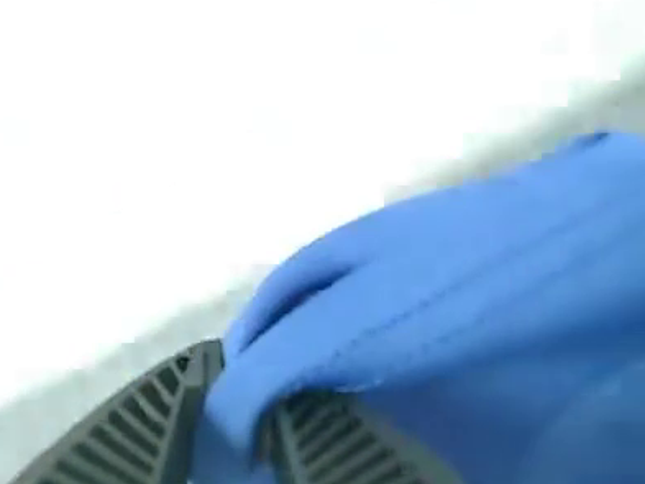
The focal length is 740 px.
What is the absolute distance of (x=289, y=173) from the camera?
0.544 metres

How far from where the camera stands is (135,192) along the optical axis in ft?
1.674

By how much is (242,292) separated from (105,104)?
0.595 feet

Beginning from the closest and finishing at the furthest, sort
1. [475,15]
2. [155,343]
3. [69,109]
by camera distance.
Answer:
[69,109], [475,15], [155,343]

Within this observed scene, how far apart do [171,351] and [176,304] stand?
0.043 metres

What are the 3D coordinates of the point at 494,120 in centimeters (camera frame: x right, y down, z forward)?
(13.0, -9.2, 56.8)

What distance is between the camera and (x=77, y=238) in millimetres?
521

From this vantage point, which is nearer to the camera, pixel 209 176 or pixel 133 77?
pixel 133 77

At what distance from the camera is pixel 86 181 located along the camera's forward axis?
49.0 cm

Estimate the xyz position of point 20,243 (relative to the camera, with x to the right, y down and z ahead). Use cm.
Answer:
(-21.1, 0.1, 50.7)

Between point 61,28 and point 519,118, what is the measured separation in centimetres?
33.4

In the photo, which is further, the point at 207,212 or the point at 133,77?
the point at 207,212

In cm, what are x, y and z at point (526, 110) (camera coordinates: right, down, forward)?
(15.2, -9.9, 56.7)

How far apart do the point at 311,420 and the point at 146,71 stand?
0.383 meters

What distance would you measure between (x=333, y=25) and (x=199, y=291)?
0.232m

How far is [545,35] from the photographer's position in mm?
534

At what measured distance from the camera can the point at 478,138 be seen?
0.570 m

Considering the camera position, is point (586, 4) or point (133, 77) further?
point (586, 4)

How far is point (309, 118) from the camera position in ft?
1.697

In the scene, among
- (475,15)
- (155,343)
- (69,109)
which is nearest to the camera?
(69,109)

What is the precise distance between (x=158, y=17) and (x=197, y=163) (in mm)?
111

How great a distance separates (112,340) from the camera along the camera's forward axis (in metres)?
0.581

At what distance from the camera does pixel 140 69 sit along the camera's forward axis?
45.2cm
